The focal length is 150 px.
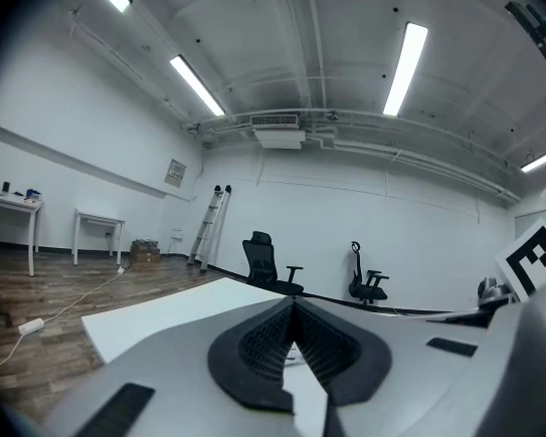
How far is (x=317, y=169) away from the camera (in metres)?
2.79

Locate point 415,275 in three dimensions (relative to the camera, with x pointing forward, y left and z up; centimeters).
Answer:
(188.6, -248.8, -100.2)

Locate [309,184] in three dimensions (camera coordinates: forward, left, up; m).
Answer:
(2.782, -0.675, 0.654)

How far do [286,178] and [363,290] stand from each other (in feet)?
7.87

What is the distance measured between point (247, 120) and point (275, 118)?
2.871 ft

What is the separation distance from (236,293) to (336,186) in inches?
102.21

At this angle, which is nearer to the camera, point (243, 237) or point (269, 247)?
point (269, 247)

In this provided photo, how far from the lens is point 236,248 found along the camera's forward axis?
9.785 feet

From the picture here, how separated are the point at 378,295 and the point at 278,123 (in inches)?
122.32

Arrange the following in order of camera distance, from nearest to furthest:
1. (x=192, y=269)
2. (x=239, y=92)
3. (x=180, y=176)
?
(x=239, y=92) < (x=192, y=269) < (x=180, y=176)

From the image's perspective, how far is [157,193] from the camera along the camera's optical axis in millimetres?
2821

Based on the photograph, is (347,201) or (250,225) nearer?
(347,201)

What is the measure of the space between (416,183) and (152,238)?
544.5 cm

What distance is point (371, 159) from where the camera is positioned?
8.182ft

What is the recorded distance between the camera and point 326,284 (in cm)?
236.4

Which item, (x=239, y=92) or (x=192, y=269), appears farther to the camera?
(x=192, y=269)

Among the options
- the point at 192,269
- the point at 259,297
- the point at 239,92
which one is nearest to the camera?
the point at 259,297

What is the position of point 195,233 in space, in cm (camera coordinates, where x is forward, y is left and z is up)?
(335.5, 179.1, -33.4)

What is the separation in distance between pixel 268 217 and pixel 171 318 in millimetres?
2615

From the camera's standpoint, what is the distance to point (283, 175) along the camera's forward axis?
2.98 metres

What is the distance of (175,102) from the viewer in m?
2.26

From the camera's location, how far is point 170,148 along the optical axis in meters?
2.83

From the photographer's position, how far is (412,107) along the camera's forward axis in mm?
1674
